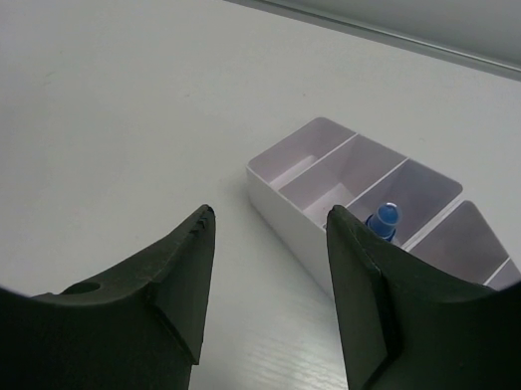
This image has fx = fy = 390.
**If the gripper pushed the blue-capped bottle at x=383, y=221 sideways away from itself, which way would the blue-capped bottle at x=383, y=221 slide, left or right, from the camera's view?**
right

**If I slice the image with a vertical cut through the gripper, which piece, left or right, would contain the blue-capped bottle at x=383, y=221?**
right

